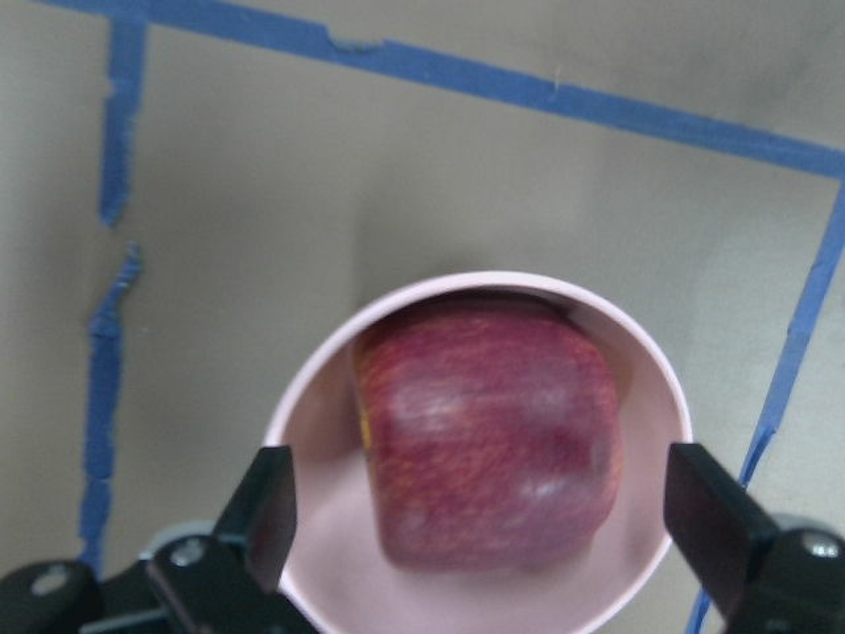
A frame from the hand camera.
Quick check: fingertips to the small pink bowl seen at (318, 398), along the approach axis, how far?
1.6 cm
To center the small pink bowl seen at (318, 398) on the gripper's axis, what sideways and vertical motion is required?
left 4.4 cm, up 1.2 cm
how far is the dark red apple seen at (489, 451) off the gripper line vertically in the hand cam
up 0.5 cm
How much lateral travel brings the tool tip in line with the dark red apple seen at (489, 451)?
right 0.3 cm
